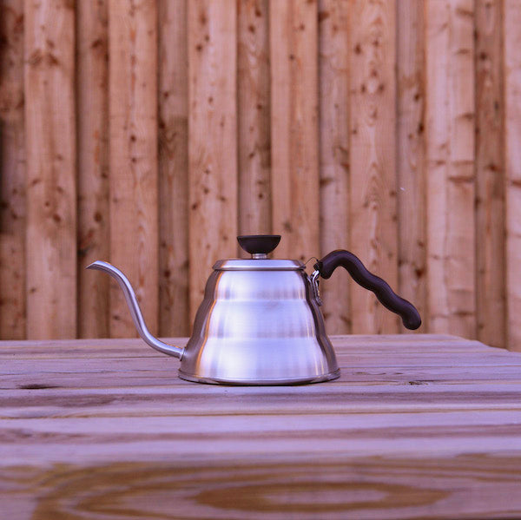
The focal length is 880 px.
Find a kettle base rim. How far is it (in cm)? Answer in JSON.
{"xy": [261, 380], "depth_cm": 74.6}
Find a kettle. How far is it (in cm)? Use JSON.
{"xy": [264, 318], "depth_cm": 75.7}
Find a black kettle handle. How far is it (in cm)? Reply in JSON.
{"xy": [370, 285], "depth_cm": 80.5}
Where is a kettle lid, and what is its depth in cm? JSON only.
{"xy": [258, 255], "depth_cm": 79.4}
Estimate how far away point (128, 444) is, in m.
0.610
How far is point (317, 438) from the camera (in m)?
0.619
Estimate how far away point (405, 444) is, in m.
0.609
